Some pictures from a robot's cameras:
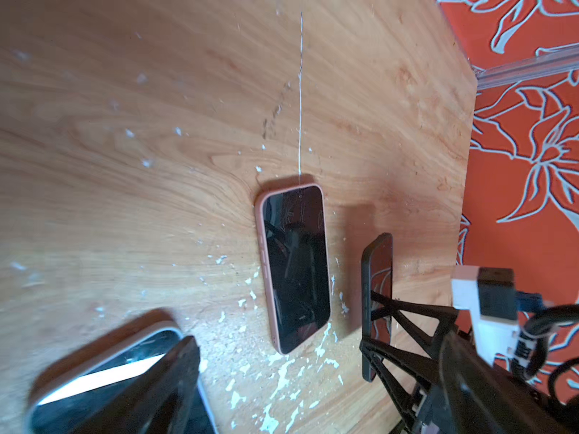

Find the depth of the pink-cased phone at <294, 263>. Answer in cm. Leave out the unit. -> 23.3
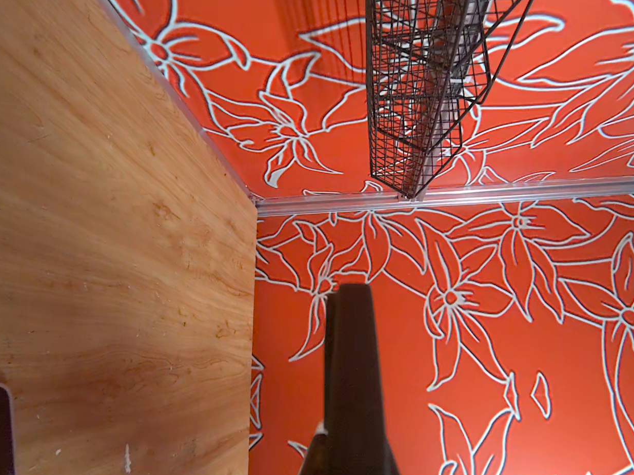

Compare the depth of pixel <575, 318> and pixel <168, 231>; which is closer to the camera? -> pixel <168, 231>
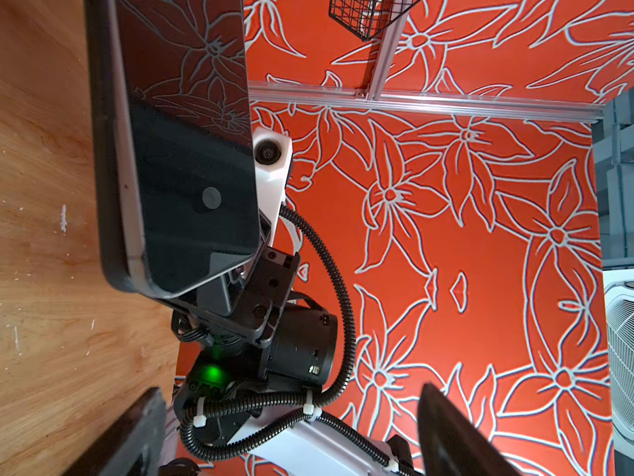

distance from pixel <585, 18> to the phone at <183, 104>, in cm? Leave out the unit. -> 75.9
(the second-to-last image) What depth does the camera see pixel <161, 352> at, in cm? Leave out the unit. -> 42.7
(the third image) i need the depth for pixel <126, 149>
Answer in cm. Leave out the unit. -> 8.3
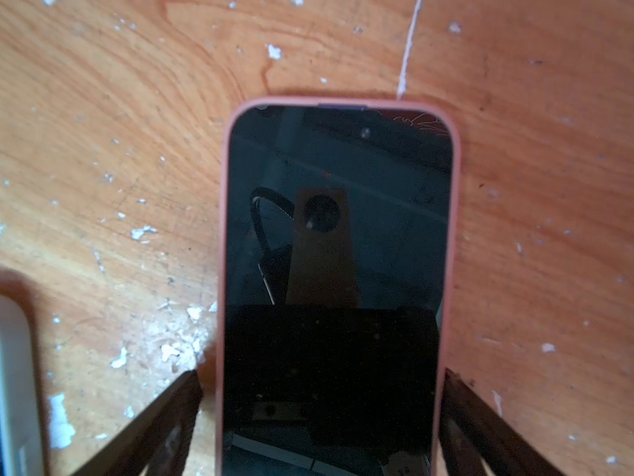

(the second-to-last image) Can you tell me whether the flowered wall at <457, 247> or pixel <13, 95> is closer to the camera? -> pixel <13, 95>
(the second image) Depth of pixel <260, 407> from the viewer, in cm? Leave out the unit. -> 78.8
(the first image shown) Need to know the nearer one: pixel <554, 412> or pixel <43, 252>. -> pixel <43, 252>
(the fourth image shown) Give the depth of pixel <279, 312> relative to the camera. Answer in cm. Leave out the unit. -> 9.0
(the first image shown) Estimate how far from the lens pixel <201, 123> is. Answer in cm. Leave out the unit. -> 18.0
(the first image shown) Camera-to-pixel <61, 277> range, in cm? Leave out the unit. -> 14.7
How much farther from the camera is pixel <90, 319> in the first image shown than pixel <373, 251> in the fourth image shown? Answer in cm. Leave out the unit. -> 6.9
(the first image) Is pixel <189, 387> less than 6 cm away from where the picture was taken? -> no
